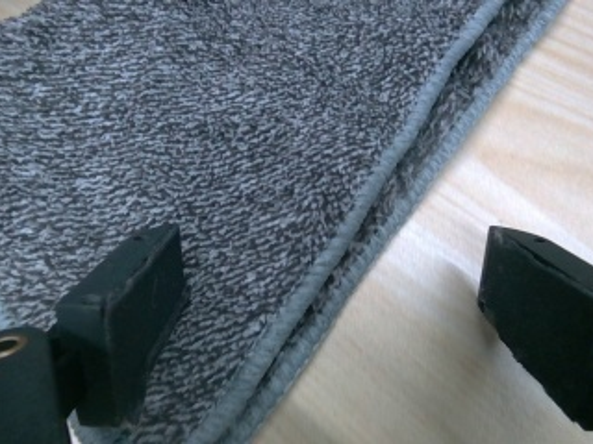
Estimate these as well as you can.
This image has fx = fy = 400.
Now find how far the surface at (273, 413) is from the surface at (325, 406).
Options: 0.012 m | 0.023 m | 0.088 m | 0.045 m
0.012 m
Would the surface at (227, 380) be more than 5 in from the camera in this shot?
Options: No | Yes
No
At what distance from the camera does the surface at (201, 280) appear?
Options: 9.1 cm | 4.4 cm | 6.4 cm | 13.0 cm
9.1 cm
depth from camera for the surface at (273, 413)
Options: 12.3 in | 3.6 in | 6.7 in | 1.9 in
3.6 in
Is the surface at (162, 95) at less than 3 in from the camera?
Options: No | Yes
No
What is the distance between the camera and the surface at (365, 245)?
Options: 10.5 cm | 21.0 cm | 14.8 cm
10.5 cm
